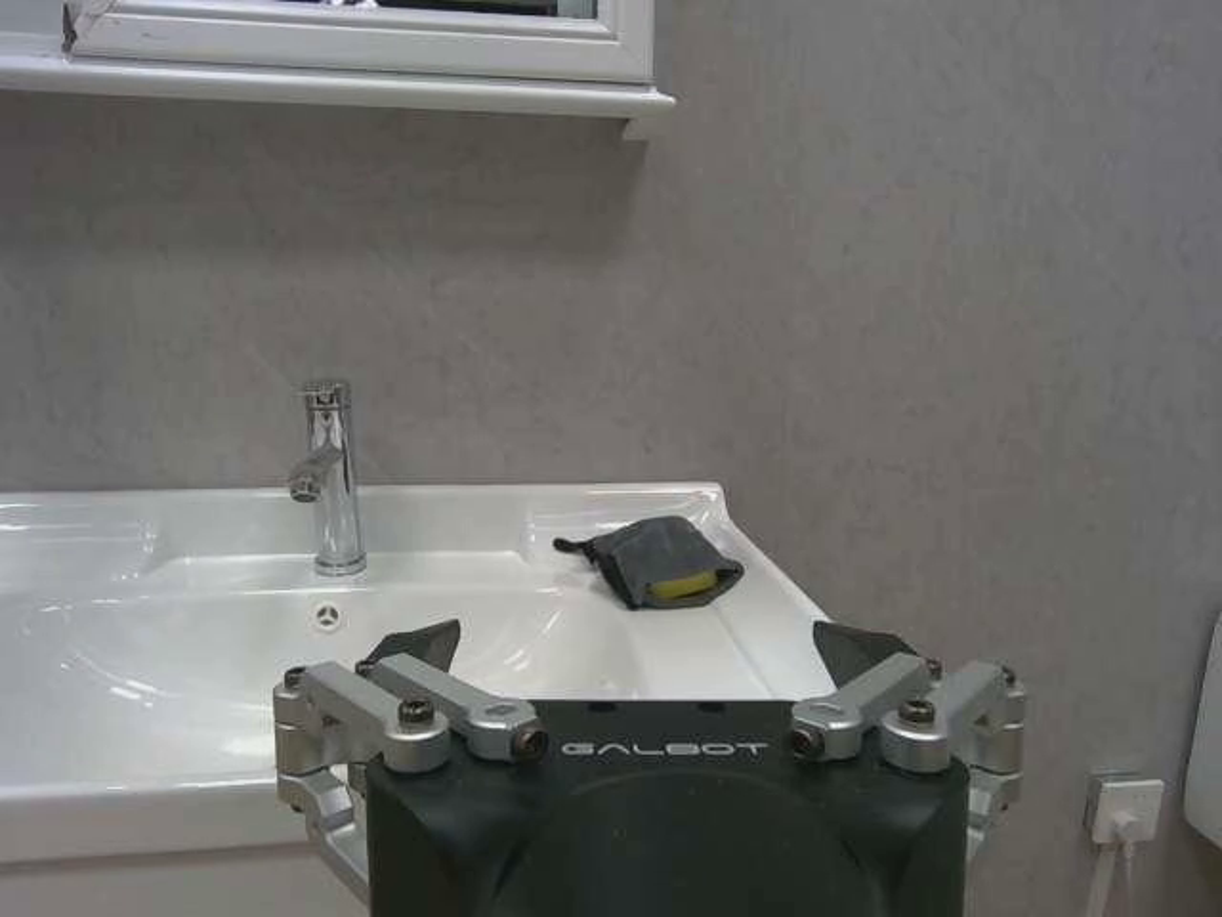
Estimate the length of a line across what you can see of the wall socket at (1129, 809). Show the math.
Physical size ~ 9.1 cm
Edges: (1087, 809), (1159, 809)
Size in pixels = 1159 - 1087 = 72 px
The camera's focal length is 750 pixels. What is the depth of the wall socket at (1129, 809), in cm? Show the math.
Distance from the camera = focal length * physical size / size in pixels = 750 * 9.1 / 72 = 94.8 cm
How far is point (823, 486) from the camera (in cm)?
87.1
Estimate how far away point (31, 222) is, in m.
0.716
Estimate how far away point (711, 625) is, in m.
0.623
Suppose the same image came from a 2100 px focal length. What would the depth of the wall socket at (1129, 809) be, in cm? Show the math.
Distance from the camera = focal length * physical size / size in pixels = 2100 * 9.1 / 72 = 265.4 cm
